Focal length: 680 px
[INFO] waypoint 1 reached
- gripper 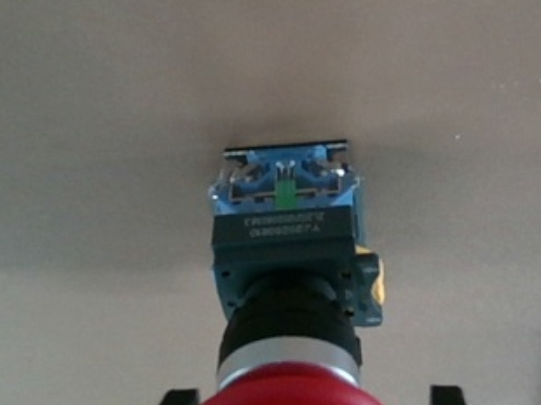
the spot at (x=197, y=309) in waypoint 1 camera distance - 8.7 inches
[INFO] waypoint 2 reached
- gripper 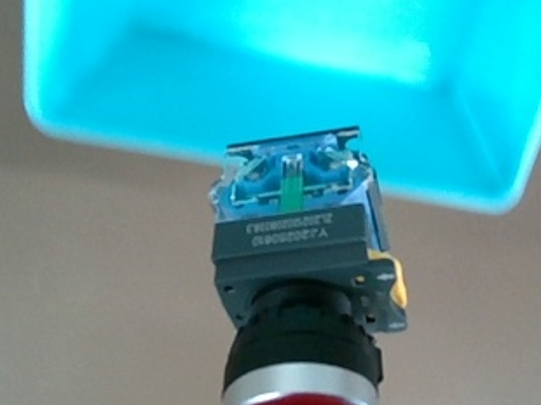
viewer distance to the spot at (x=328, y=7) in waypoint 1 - 5.8 inches
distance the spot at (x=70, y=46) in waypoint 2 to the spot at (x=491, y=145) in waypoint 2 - 5.2 inches
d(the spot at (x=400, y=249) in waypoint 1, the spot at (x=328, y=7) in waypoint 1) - 3.2 inches
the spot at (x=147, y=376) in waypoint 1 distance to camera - 9.8 inches
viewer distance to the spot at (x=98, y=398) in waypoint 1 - 10.2 inches
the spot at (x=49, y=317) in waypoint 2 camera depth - 12.9 inches
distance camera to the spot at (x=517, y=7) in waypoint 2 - 8.1 inches
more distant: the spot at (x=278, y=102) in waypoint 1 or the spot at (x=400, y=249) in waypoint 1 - the spot at (x=400, y=249) in waypoint 1
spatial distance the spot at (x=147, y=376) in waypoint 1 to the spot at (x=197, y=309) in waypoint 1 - 1.7 inches
